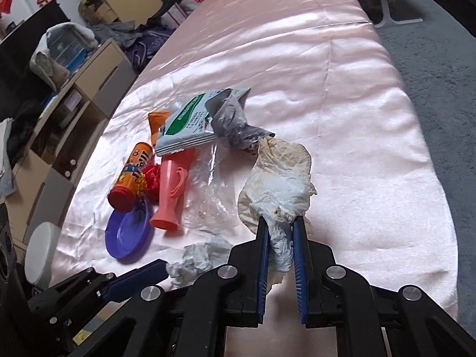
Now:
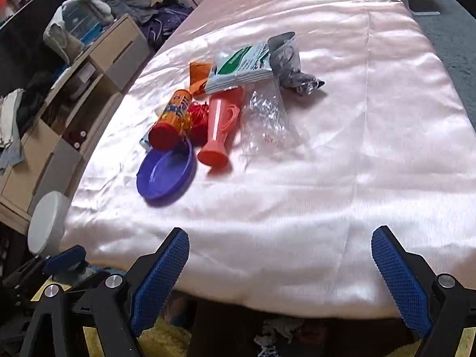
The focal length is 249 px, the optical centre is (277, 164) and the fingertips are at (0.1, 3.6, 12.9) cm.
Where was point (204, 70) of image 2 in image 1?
[161, 121]
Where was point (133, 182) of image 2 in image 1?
[103, 236]
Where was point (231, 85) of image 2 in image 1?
[177, 148]
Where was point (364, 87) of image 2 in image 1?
[315, 140]
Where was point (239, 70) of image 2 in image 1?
[187, 128]
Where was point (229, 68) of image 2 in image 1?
[177, 126]
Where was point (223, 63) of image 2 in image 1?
[173, 119]
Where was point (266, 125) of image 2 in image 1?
[210, 192]
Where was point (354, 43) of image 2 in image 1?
[311, 81]
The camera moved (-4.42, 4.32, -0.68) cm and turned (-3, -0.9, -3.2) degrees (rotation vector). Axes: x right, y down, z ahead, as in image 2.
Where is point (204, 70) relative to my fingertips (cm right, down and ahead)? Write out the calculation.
Match in image 1: (161, 121)
Lens distortion: too large to triangulate
Estimated depth ~ 29.4 cm
Right of the camera ~ -9.4 cm
Down from the camera ~ -12.1 cm
Offset = (right, down, depth) - fingertips = (-9.4, -12.1, 29.4) - (0.1, 3.6, 12.9) = (-9.5, -15.7, 16.5) cm
Between the fingers? no
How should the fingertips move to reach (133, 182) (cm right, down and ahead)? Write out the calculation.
Match in image 1: (103, 236)
Lens distortion: too large to triangulate
Estimated depth ~ 26.1 cm
Right of the camera ~ -17.3 cm
Down from the camera ~ 2.1 cm
Offset = (right, down, depth) - fingertips = (-17.3, 2.1, 26.1) - (0.1, 3.6, 12.9) = (-17.4, -1.5, 13.2) cm
Between the fingers? no
